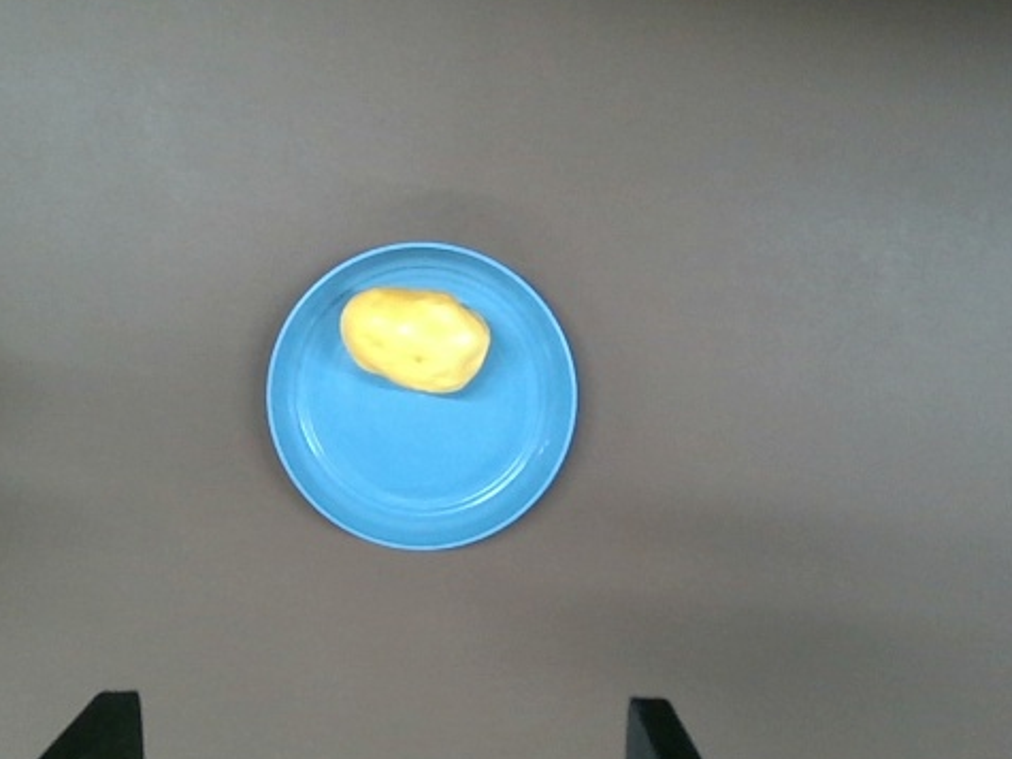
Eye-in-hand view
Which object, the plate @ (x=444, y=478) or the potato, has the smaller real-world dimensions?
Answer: the potato
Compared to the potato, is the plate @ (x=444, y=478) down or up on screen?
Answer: down
